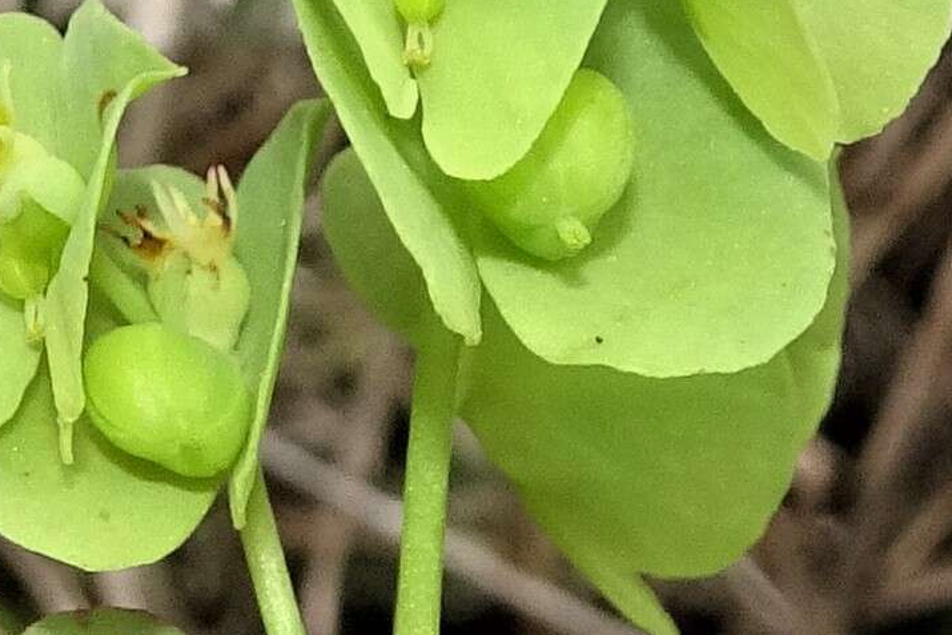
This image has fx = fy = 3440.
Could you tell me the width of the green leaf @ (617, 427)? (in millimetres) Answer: 11
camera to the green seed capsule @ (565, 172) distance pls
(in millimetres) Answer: 66
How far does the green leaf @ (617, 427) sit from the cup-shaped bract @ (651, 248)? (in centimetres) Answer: 0.6
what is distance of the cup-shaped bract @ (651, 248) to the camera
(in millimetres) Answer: 67
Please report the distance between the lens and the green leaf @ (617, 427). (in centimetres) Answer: 7.2
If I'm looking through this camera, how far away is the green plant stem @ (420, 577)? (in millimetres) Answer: 69
